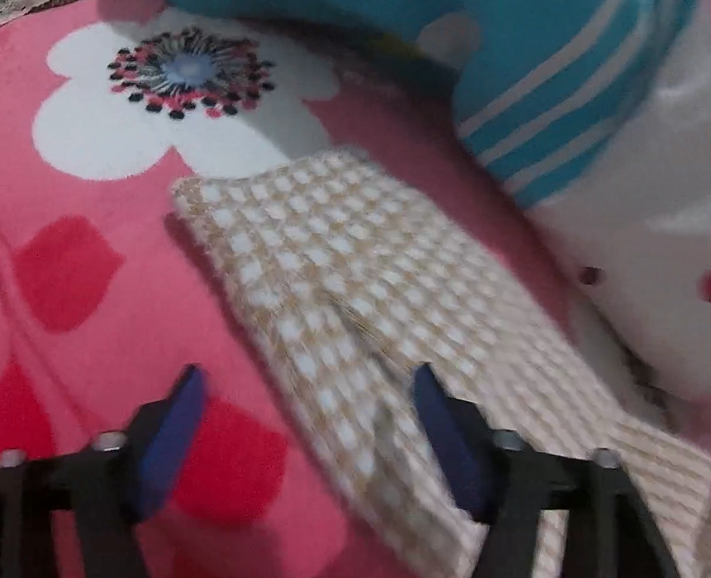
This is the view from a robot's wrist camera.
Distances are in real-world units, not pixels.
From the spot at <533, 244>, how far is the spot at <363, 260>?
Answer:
roughly 6 in
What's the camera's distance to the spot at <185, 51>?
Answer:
Maybe 9 in.
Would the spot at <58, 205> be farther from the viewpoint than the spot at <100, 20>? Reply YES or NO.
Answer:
NO
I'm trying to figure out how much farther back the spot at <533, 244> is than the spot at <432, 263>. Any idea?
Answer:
About 2 in further away.
